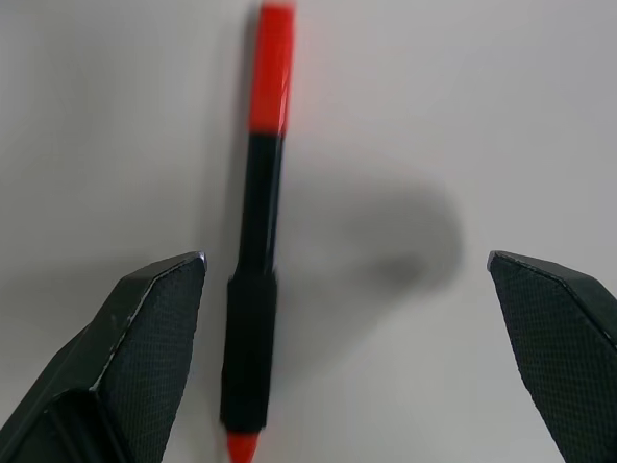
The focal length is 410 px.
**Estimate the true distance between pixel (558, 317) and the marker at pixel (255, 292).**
6.7 cm

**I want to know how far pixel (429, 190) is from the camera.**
10.7 cm

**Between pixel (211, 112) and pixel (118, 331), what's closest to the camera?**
pixel (118, 331)

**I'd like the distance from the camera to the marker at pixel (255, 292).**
10.6 cm

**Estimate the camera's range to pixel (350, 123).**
10.5 cm

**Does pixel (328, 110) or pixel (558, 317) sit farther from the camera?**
pixel (328, 110)

